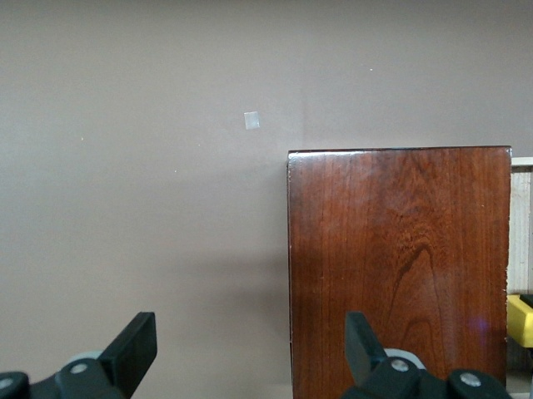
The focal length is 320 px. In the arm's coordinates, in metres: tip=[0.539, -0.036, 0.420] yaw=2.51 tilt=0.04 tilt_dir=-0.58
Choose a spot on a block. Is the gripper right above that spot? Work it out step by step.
Block: pixel (520, 321)
Spot straight below the gripper: (273, 216)
Offset right in the image ≈ 0.326 m
Offset up in the image ≈ -0.123 m
Image right, in the arm's axes = (cos(yaw), sin(yaw)) = (cos(2.51), sin(2.51)) = (-0.807, 0.590)
Image up, in the arm's axes = (-sin(yaw), cos(yaw)) = (-0.590, -0.807)
Move = offset right × image right + offset up × image up = 0.326 × (-0.807, 0.590) + (-0.123) × (-0.590, -0.807) = (-0.191, 0.292) m
Target = tip + move = (0.539, -0.036) + (-0.191, 0.292) = (0.348, 0.256) m
Length of the move = √((-0.191)² + 0.292²) = 0.349 m
Lined up (within 0.02 m)? 0.349 ≥ 0.02, so no
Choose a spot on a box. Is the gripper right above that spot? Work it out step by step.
Box: pixel (400, 266)
Spot straight below the gripper: (273, 216)
Offset right in the image ≈ 0.153 m
Offset up in the image ≈ -0.035 m
Image right, in the arm's axes = (cos(yaw), sin(yaw)) = (cos(2.51), sin(2.51)) = (-0.807, 0.590)
Image up, in the arm's axes = (-sin(yaw), cos(yaw)) = (-0.590, -0.807)
Move = offset right × image right + offset up × image up = 0.153 × (-0.807, 0.590) + (-0.035) × (-0.590, -0.807) = (-0.103, 0.119) m
Target = tip + move = (0.539, -0.036) + (-0.103, 0.119) = (0.436, 0.083) m
Length of the move = √((-0.103)² + 0.119²) = 0.157 m
Lined up (within 0.02 m)? 0.157 ≥ 0.02, so no
